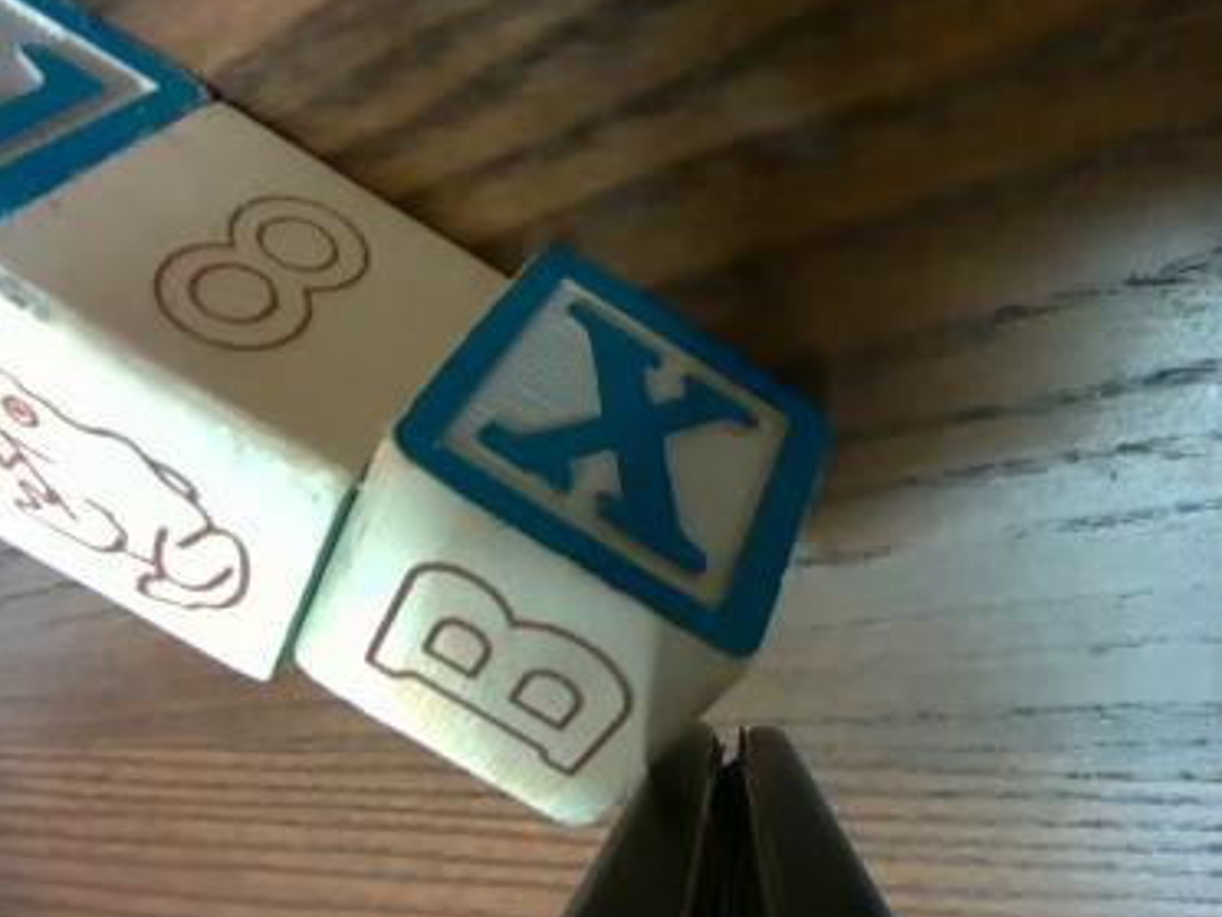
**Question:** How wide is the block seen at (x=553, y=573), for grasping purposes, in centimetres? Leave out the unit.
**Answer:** 3.0

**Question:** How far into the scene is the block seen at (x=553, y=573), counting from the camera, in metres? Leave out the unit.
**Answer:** 0.077

